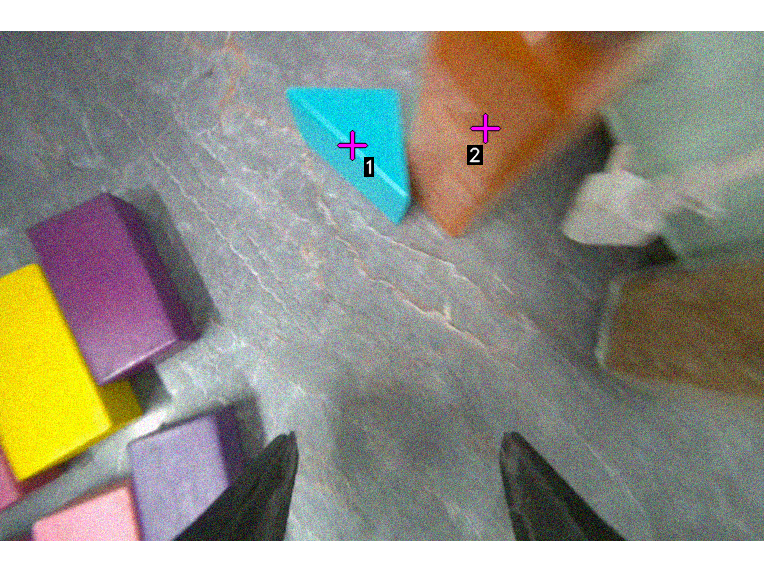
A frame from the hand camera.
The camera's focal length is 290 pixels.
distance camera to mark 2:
7 cm.
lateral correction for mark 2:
2 cm to the right.
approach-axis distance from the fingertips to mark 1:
5 cm.
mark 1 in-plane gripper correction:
2 cm to the left, 8 cm up.
